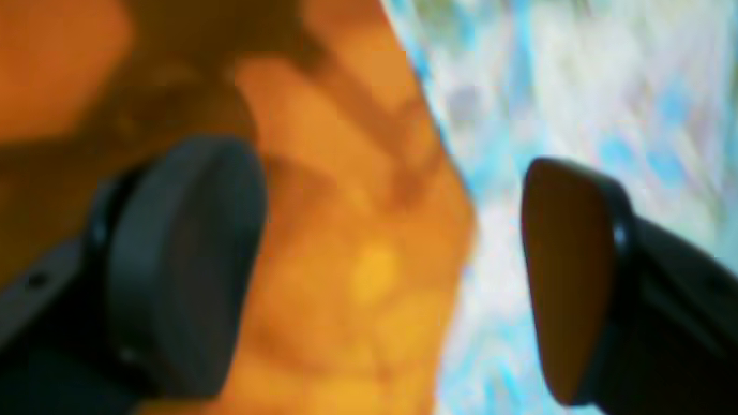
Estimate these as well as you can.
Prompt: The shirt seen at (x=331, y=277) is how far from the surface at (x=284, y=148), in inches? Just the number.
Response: 2.0

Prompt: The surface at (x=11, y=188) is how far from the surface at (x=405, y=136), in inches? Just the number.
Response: 4.4

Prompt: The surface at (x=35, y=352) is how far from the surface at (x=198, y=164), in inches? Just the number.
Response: 1.4

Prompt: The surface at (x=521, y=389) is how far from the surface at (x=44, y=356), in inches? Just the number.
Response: 10.1

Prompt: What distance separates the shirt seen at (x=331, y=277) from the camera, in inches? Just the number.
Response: 7.9

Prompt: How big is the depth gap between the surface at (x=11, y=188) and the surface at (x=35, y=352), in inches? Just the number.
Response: 3.0

